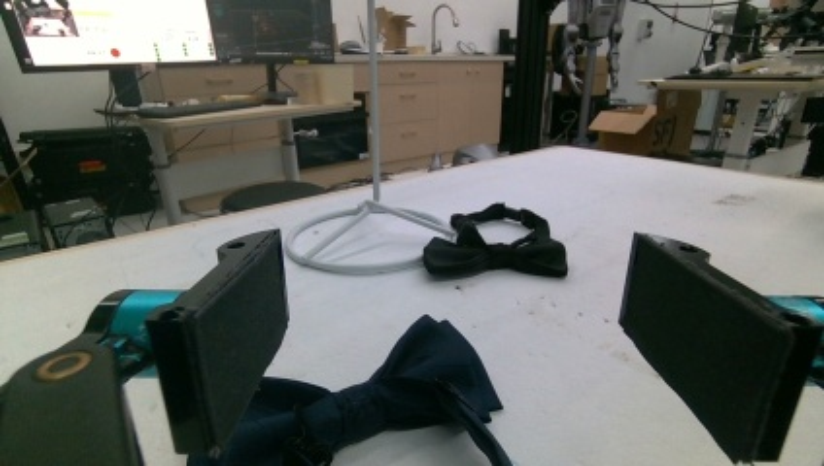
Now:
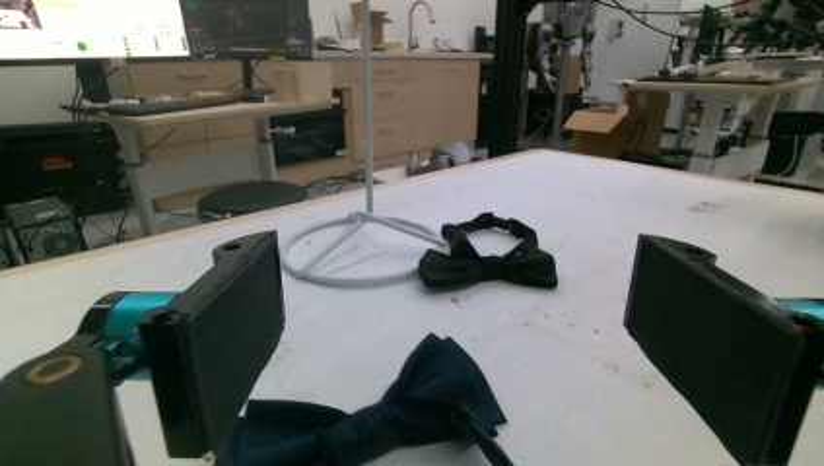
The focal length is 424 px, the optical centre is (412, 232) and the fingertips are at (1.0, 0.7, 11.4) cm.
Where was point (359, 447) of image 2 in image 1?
[340, 426]
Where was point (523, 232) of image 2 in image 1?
[535, 222]
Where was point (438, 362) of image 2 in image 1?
[431, 344]
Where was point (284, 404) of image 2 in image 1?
[267, 381]
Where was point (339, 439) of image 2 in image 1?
[319, 417]
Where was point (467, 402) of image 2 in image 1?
[457, 384]
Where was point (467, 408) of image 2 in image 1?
[455, 389]
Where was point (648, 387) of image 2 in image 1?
[658, 377]
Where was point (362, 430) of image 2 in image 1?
[345, 408]
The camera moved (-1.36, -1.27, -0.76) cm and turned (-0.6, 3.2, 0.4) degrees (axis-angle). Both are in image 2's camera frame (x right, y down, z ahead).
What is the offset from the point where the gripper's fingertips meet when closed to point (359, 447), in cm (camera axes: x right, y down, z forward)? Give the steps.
Same point in image 1: (340, 426)
Lens distortion: small
Corrected for the turn = (340, 426) rotated by (0.6, -3.2, -0.4) degrees = (317, 423)
Parallax in x = 317 - 359 = -42 px
Pixels from centre = 317 - 412 = -95 px
Depth = (focal length * move right - pixels from centre * move ahead) / parallax = (424 * (-1.36) - (-95) * (-0.76)) / (-42) = (-576.64 - 72.2) / (-42) = -648.84 / (-42) = 15.4 cm
Right of the camera = (x - centre x) * depth / focal length = (359 - 412) * 15.4 / 424 = -1.9 cm
Down from the camera = (y - centre y) * depth / focal length = (447 - 232) * 15.4 / 424 = 7.8 cm
From the fingertips = (right, down, depth) - fingertips = (-1.9, 7.8, 15.4) - (1.0, 0.7, 11.4) = (-2.9, 7.1, 4.0) cm
Is that point where the fingertips would close? no
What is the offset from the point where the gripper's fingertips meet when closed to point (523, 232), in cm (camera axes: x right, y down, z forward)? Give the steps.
Same point in image 1: (535, 222)
Lens distortion: small
Corrected for the turn = (535, 222) rotated by (0.6, -3.2, -0.4) degrees = (510, 217)
Parallax in y = 217 - 232 = -15 px
Pixels from centre = 217 - 232 = -15 px
Depth = (focal length * move down - pixels from centre * move ahead) / parallax = (424 * (-1.27) - (-15) * (-0.76)) / (-15) = (-538.48 - 11.4) / (-15) = -549.88 / (-15) = 36.7 cm
Right of the camera ≈ 9.7 cm
Down from the camera ≈ -0.1 cm
From the fingertips = (right, down, depth) - fingertips = (9.7, -0.1, 36.7) - (1.0, 0.7, 11.4) = (8.7, -0.8, 25.3) cm
Is that point where the fingertips would close? no
